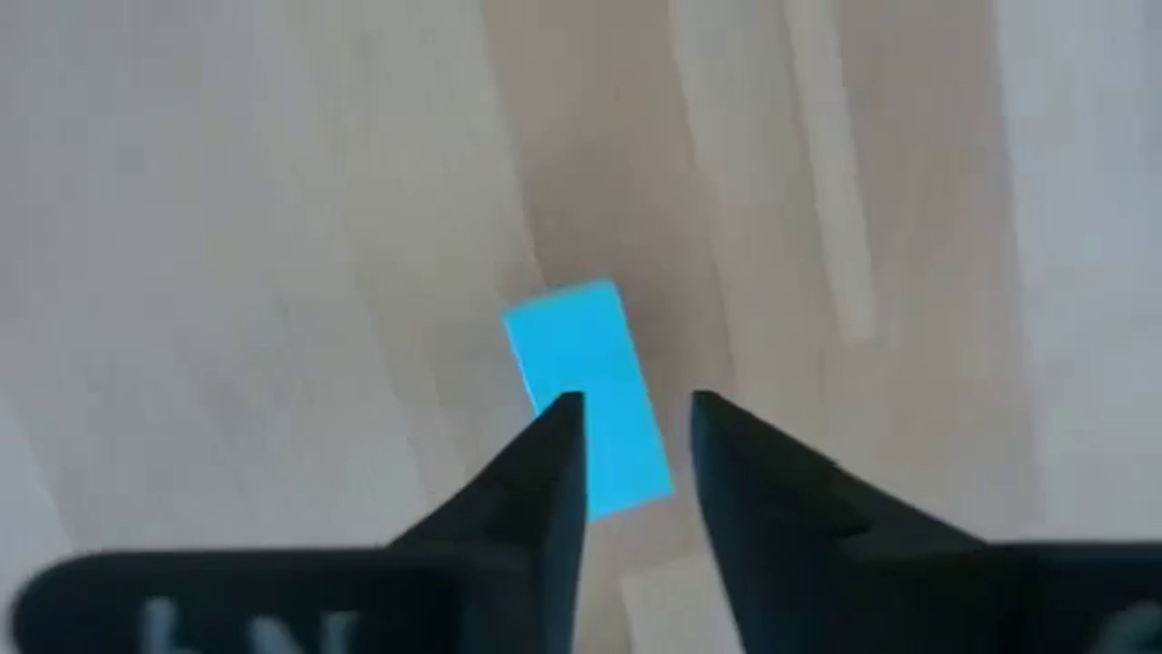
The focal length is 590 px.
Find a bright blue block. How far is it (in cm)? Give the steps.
Pixel: (571, 338)
Endpoints: (555, 291), (627, 507)
Apparent span = sqrt((627 - 555)^2 + (507 - 291)^2) = 228 px
Real span ≈ 5.3 cm
Distance from the camera = focal length * real span / apparent span = 590 * 5.3 / 228 = 13.7 cm
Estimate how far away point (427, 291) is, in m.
0.152
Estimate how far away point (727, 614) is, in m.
0.174
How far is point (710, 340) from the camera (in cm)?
16.0
